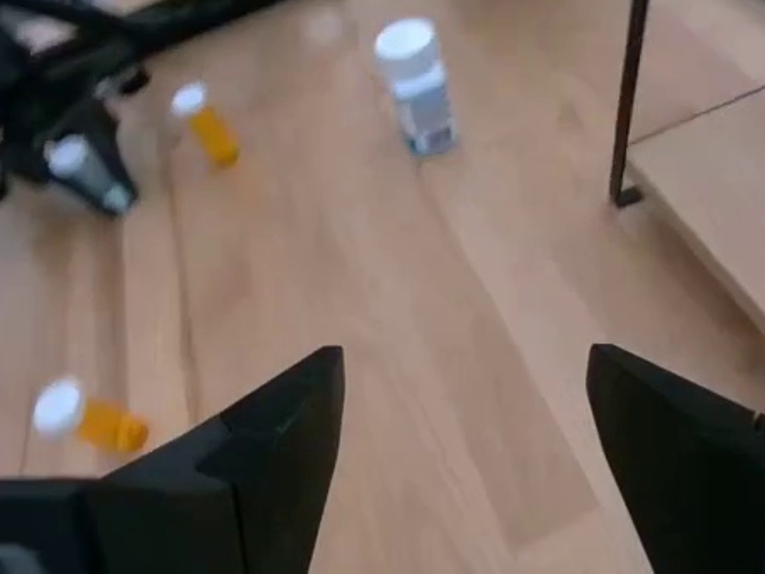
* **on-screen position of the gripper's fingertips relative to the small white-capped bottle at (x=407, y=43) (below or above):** Below
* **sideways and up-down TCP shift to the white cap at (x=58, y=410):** Left: 19.2 cm, then down: 10.8 cm
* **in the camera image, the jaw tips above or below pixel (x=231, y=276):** Below
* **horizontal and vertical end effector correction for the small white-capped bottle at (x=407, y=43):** Left: 1.5 cm, then up: 7.1 cm
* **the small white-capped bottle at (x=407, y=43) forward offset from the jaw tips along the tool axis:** 28.1 cm
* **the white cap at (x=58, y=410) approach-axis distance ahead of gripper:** 14.0 cm
